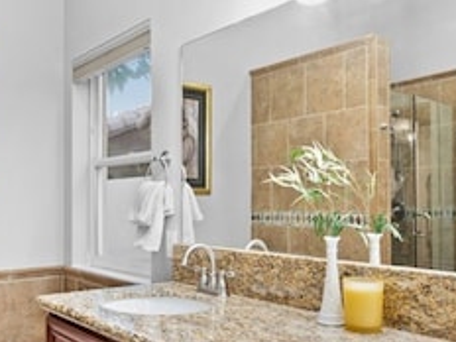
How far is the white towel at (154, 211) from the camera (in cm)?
221.5
